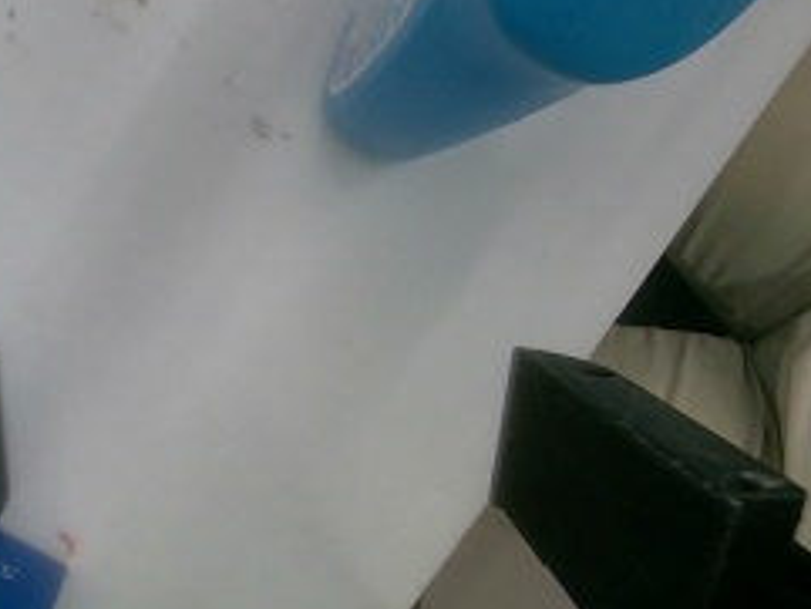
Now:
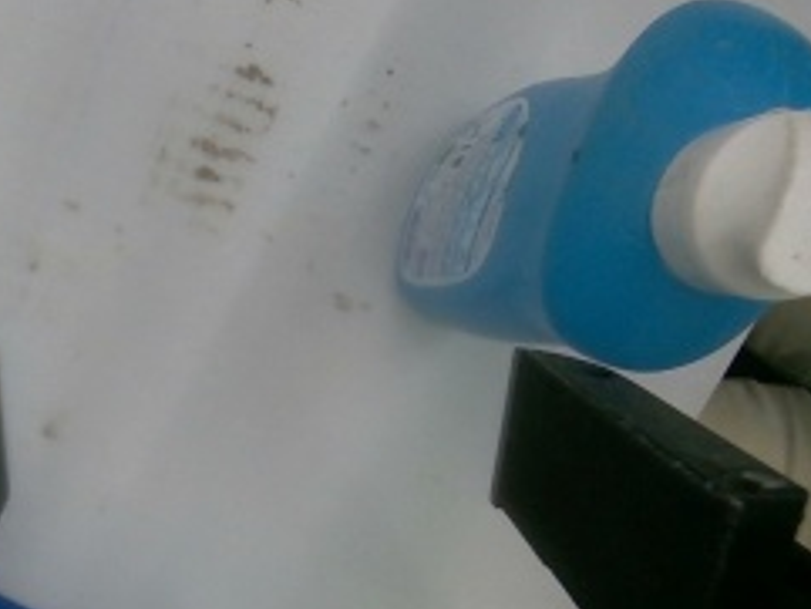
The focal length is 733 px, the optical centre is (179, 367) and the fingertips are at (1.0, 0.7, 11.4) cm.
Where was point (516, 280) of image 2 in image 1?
out of view
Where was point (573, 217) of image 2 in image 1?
out of view
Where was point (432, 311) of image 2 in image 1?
[359, 132]
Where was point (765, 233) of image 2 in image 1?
out of view
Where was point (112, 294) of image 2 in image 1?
out of view
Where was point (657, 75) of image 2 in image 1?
out of view
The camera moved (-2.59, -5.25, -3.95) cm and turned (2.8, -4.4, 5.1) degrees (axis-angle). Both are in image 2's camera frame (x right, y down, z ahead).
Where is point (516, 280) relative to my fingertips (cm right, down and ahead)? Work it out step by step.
Same point in image 1: out of view, so can't triangulate
Depth ≈ 17.9 cm
Right of the camera = (x − centre x) × depth ÷ focal length = (516 − 179) × 17.9 ÷ 733 = 8.2 cm
Down from the camera = (y − centre y) × depth ÷ focal length = (280 − 367) × 17.9 ÷ 733 = -2.1 cm
Offset = (right, down, depth) − fingertips = (8.2, -2.1, 17.9) − (1.0, 0.7, 11.4) = (7.2, -2.8, 6.5) cm
Between the fingers? no
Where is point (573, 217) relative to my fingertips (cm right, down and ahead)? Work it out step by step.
Same point in image 1: out of view, so can't triangulate
Depth ≈ 15.7 cm
Right of the camera = (x − centre x) × depth ÷ focal length = (573 − 179) × 15.7 ÷ 733 = 8.4 cm
Down from the camera = (y − centre y) × depth ÷ focal length = (217 − 367) × 15.7 ÷ 733 = -3.2 cm
Offset = (right, down, depth) − fingertips = (8.4, -3.2, 15.7) − (1.0, 0.7, 11.4) = (7.4, -3.9, 4.3) cm
Between the fingers? no
